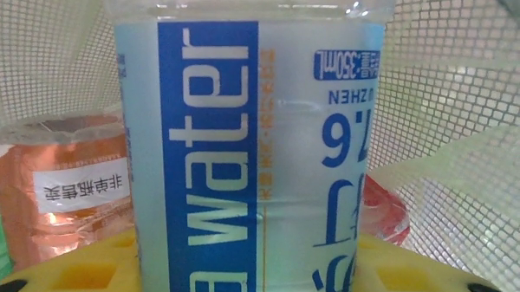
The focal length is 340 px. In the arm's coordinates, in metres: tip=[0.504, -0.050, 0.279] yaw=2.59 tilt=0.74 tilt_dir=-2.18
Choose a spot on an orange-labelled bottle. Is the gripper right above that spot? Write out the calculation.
Orange-labelled bottle: pixel (61, 184)
Going straight down, the gripper lands at: (245, 244)
Offset right in the image ≈ -0.056 m
Offset up in the image ≈ 0.016 m
Image right, in the arm's axes = (cos(yaw), sin(yaw)) = (cos(2.59), sin(2.59)) = (-0.852, 0.524)
Image up, in the arm's axes = (-sin(yaw), cos(yaw)) = (-0.524, -0.852)
Move = offset right * image right + offset up * image up = -0.056 * (-0.852, 0.524) + 0.016 * (-0.524, -0.852) = (0.039, -0.043) m
Target = tip + move = (0.504, -0.050) + (0.039, -0.043) = (0.543, -0.093) m
Distance to move = sqrt(0.039^2 + (-0.043)^2) = 0.058 m
Lined up (within 0.02 m)? 0.058 >= 0.02, so no
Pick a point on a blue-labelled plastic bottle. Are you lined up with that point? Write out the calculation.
Blue-labelled plastic bottle: pixel (251, 133)
Going straight down, the gripper lands at: (245, 244)
Offset right in the image ≈ -0.002 m
Offset up in the image ≈ 0.020 m
Image right, in the arm's axes = (cos(yaw), sin(yaw)) = (cos(2.59), sin(2.59)) = (-0.852, 0.524)
Image up, in the arm's axes = (-sin(yaw), cos(yaw)) = (-0.524, -0.852)
Move = offset right * image right + offset up * image up = -0.002 * (-0.852, 0.524) + 0.020 * (-0.524, -0.852) = (-0.009, -0.018) m
Target = tip + move = (0.504, -0.050) + (-0.009, -0.018) = (0.495, -0.068) m
Distance to move = sqrt((-0.009)^2 + (-0.018)^2) = 0.02012 m
Lined up (within 0.02 m)? 0.02012 >= 0.02, so no
